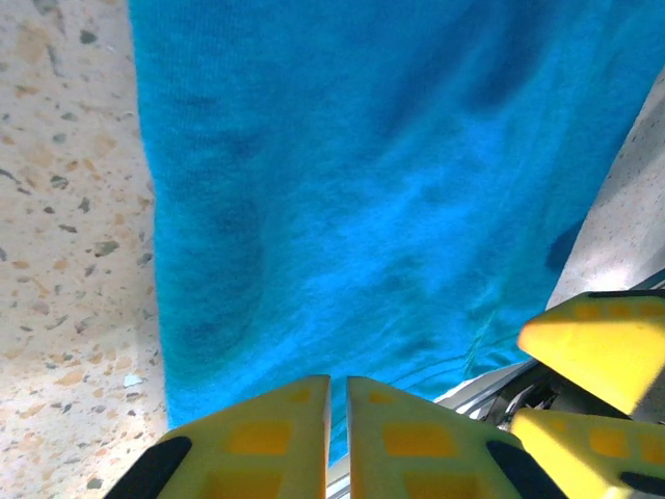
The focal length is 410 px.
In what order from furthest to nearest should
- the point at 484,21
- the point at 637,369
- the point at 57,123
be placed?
the point at 637,369
the point at 484,21
the point at 57,123

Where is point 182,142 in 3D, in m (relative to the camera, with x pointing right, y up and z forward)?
(-0.027, 0.019, 0.073)

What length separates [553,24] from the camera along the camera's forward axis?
0.114 m

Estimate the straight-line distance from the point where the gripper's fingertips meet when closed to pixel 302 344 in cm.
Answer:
3.3

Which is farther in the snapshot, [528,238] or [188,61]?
[528,238]

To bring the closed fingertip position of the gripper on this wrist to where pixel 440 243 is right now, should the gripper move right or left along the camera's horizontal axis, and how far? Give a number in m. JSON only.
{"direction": "right", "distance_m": 0.036}

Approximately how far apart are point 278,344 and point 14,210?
71 millimetres

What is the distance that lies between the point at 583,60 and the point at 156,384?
17.0cm

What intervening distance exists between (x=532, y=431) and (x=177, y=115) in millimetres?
146

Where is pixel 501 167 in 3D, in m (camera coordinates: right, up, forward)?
(0.058, 0.028, 0.138)

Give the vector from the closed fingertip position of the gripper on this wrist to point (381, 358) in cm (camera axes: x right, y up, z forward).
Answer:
(1.8, -0.8, 6.2)

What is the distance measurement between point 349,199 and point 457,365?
135mm

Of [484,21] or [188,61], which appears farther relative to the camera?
[484,21]

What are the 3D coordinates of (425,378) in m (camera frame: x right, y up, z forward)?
(0.044, -0.061, 0.189)

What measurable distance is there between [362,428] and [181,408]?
6.0 cm

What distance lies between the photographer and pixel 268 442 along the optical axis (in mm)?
68

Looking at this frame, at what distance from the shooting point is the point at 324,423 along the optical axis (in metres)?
0.070

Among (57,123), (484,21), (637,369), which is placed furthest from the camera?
(637,369)

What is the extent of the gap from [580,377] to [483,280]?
2.74 inches

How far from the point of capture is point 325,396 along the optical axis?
3.10 inches

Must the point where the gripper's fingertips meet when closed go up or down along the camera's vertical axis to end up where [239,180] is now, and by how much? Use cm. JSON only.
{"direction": "up", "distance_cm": 4.8}

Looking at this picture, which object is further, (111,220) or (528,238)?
(528,238)

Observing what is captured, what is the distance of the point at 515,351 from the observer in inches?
9.42

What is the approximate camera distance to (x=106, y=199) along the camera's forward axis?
7.5 cm

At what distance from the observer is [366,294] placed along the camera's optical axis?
0.130 metres

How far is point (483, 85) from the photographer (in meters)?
0.110

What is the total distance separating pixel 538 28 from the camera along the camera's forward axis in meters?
0.110
